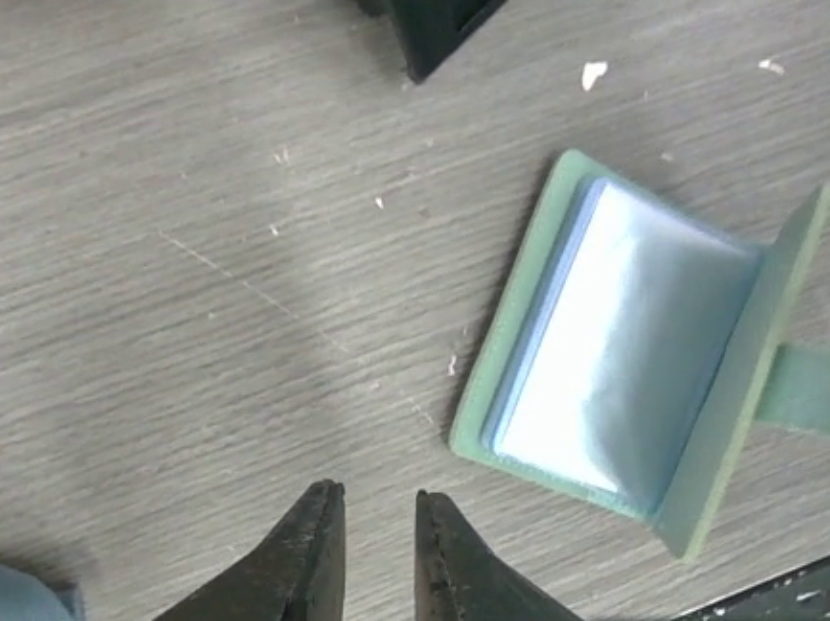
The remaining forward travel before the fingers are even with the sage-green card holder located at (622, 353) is 11.2 centimetres.
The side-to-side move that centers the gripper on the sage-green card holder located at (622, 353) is 8.1 centimetres to the right.
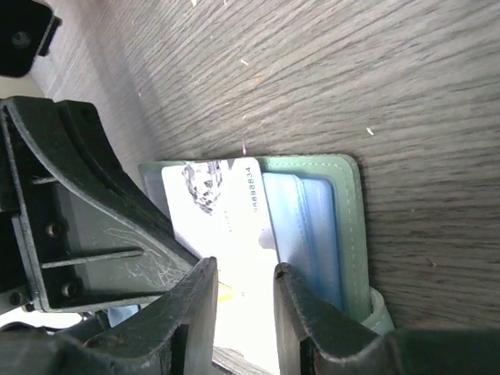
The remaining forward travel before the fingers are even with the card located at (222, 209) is 2.8 centimetres.
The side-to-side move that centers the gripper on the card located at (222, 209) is 1.0 centimetres to the left.
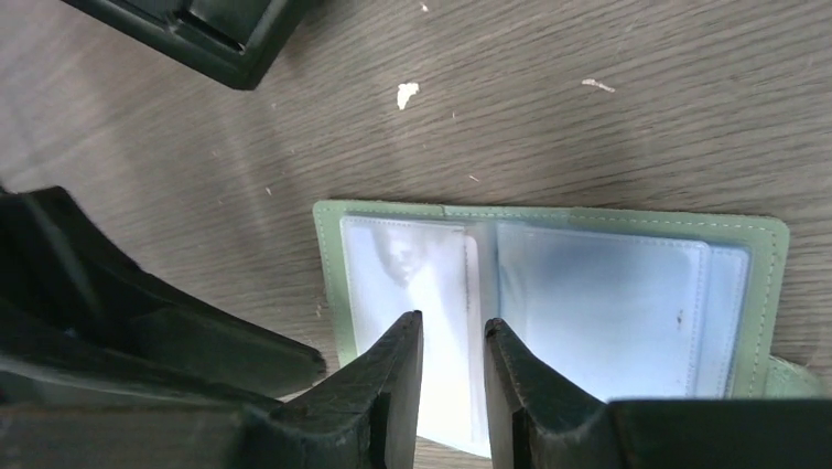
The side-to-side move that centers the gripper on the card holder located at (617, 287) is 4.9 centimetres to the right.
